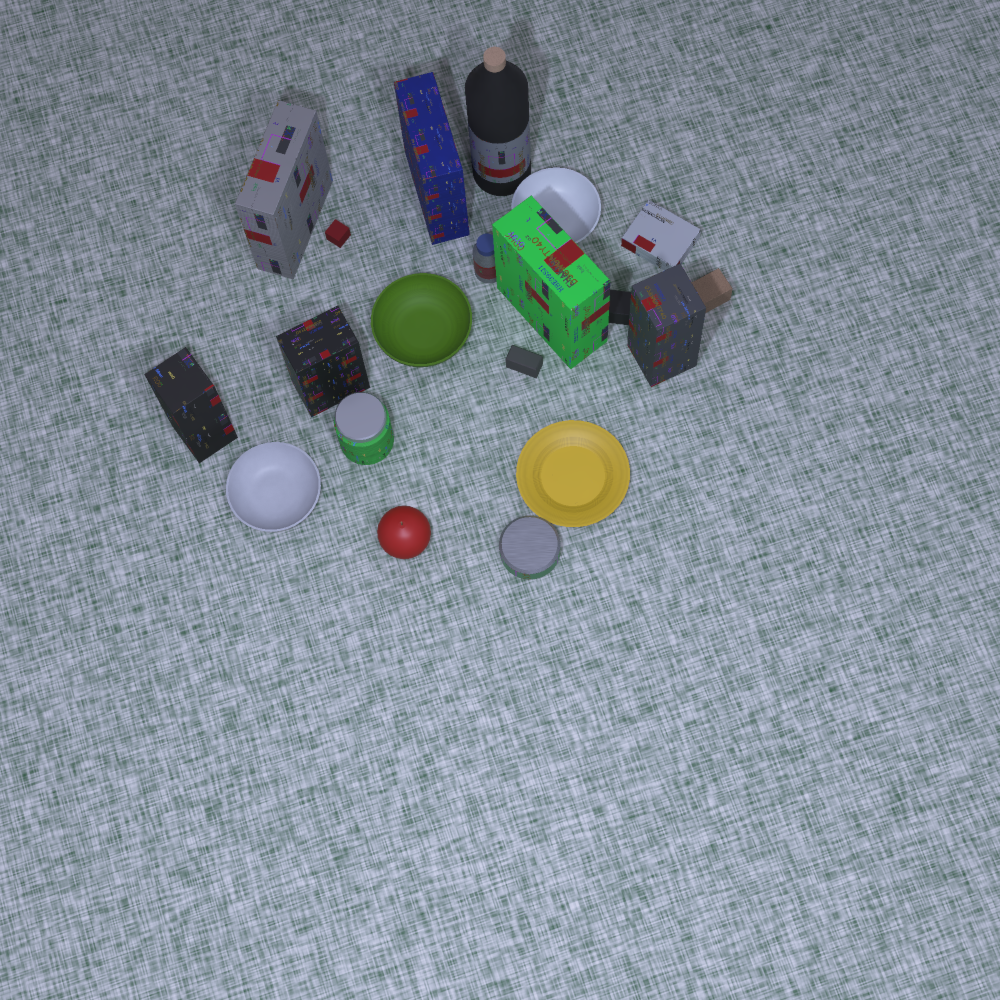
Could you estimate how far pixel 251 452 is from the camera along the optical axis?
2671 mm

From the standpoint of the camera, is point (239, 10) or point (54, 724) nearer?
point (54, 724)

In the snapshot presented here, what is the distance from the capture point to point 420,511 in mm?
2619

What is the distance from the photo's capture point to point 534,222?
2581mm

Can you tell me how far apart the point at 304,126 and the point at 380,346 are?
0.325 metres

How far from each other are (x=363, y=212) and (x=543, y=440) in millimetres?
457

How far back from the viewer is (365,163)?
2.850m

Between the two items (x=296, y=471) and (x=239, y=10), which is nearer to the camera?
(x=296, y=471)

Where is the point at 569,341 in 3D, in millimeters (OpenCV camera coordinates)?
(97, -221, 2639)

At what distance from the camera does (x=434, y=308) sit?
2.763 meters

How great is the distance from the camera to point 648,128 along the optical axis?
2854 mm

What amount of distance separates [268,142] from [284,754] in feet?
2.774

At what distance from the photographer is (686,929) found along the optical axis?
2465mm

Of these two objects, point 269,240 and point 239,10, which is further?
point 239,10

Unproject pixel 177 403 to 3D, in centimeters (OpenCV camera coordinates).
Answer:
(-43.0, -12.9, 252.3)

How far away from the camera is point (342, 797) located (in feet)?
8.323

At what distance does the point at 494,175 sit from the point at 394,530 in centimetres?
56.3
